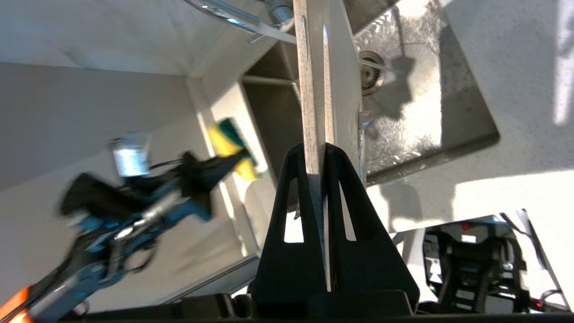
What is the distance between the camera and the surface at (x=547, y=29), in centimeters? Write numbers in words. forty centimetres
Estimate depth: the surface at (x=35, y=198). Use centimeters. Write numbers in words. sixty-five centimetres
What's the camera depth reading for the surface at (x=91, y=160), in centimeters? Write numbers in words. seventy-four centimetres
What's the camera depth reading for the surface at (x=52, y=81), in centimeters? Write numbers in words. seventy-five centimetres
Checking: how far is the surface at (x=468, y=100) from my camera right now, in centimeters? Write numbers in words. sixty-four centimetres
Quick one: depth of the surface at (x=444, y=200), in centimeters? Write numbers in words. fifty-two centimetres
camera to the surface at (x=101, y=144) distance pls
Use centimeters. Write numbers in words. seventy-seven centimetres
